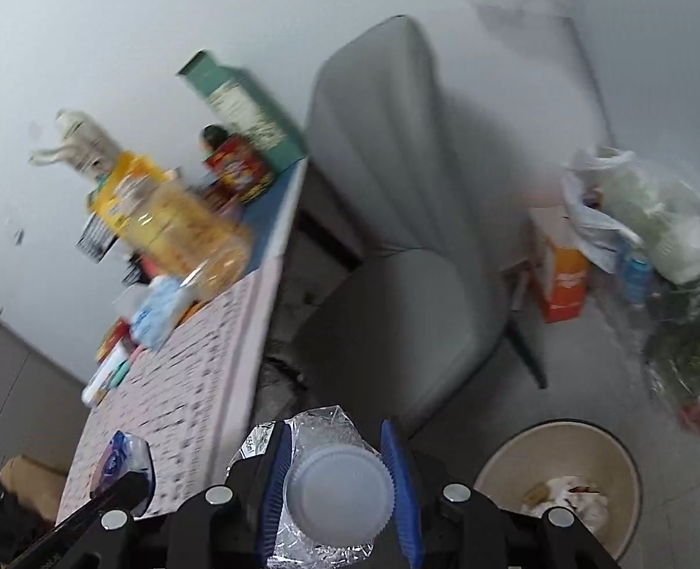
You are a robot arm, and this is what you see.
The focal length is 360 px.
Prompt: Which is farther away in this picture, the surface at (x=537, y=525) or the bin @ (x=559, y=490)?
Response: the bin @ (x=559, y=490)

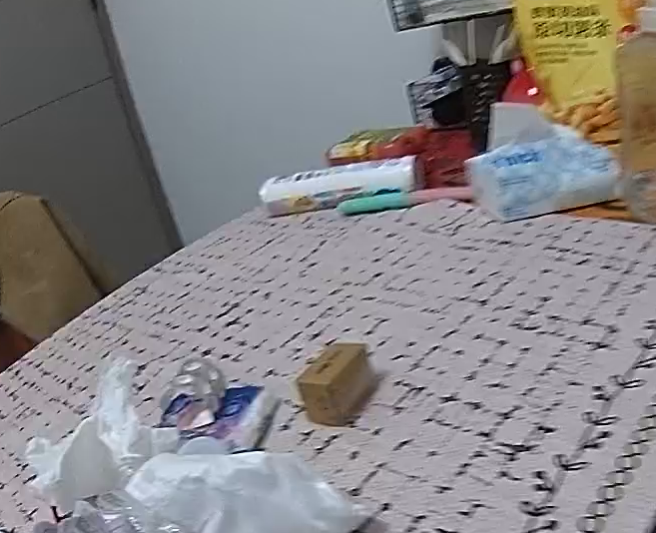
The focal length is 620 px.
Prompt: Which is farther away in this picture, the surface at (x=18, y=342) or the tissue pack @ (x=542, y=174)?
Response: the surface at (x=18, y=342)

